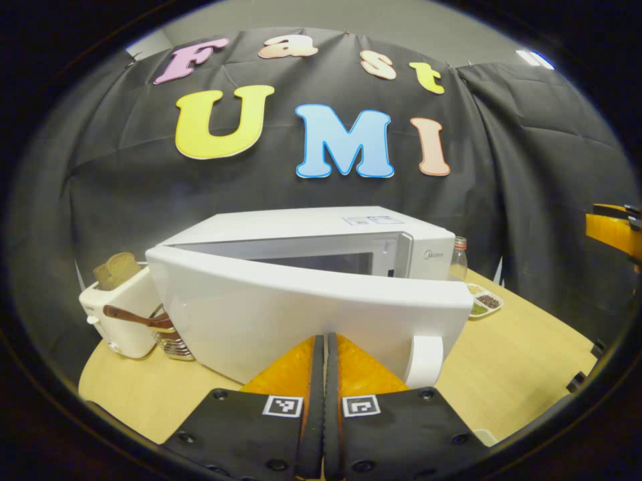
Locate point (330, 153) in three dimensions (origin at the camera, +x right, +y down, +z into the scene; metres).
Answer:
(0.032, -0.344, 0.690)

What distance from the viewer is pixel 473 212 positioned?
814mm

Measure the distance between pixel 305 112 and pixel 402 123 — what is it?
0.408m

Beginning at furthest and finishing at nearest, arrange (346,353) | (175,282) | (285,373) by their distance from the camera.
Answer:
(175,282)
(346,353)
(285,373)

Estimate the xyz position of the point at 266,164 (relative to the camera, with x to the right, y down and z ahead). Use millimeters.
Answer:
(-179, -285, 642)

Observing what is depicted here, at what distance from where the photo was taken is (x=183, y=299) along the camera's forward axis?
0.644 ft

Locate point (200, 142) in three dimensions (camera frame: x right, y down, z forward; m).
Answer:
(-0.396, -0.364, 0.546)

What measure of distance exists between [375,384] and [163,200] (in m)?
0.752

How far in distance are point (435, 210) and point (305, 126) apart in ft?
2.079

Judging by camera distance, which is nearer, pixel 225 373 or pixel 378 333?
pixel 378 333

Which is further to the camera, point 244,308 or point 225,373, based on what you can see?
point 225,373

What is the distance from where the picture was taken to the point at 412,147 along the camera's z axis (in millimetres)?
747

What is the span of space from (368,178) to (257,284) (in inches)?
27.60

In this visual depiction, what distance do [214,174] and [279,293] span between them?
0.619 metres

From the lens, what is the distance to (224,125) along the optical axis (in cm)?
56.3

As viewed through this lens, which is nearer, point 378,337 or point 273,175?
point 378,337

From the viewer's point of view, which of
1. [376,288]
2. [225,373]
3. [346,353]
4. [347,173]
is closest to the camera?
[346,353]

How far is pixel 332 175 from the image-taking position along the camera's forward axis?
0.712 metres

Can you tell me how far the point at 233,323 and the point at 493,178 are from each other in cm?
124.6

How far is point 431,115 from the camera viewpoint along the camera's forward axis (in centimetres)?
73.6

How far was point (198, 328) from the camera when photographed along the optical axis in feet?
0.690

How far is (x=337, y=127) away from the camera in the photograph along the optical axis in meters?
0.666

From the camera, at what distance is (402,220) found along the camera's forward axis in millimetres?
347
